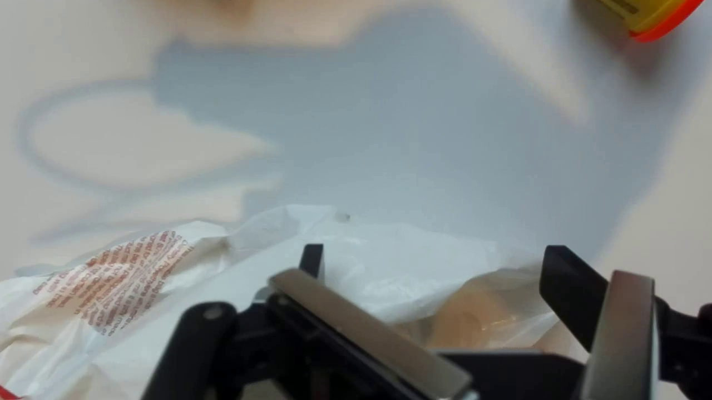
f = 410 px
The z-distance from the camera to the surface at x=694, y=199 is 284 mm.
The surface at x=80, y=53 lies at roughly 238 mm from the camera.
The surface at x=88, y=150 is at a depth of 253 mm.
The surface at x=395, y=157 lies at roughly 265 mm from the camera.
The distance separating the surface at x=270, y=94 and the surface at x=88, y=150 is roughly 118 mm.
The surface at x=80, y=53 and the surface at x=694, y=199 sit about 408 mm from each other.
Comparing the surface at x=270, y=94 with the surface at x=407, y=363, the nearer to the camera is the surface at x=407, y=363.
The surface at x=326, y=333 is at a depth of 90 mm.
